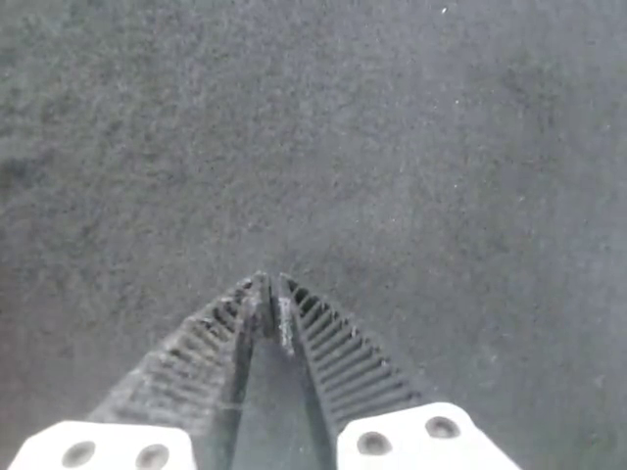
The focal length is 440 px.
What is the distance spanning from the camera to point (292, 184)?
13.7 cm

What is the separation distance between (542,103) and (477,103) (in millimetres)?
23

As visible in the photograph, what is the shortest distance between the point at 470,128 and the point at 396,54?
3.4 centimetres

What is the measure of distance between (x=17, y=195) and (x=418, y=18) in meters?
0.134

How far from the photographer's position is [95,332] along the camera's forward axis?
12.7 cm

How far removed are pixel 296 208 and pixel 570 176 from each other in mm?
93

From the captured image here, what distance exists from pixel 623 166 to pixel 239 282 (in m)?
0.135

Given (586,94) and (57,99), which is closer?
(57,99)

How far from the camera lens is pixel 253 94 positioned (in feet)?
0.450

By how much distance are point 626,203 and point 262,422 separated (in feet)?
0.460

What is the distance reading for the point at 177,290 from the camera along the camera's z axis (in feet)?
0.429

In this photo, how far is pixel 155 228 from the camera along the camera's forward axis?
5.15 inches

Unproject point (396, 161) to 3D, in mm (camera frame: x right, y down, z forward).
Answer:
(28, -21, 142)

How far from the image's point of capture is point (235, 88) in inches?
5.37

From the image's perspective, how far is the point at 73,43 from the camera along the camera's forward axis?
13.1 centimetres

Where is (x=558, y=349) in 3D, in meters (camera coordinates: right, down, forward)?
(0.082, 0.039, 0.146)

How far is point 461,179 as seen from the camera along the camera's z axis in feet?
0.474

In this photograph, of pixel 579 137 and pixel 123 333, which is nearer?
pixel 123 333

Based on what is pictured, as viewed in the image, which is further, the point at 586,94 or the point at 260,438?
the point at 586,94

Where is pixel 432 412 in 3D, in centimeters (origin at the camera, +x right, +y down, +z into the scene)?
(2.2, 3.2, 7.9)

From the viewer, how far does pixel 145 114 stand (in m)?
0.132
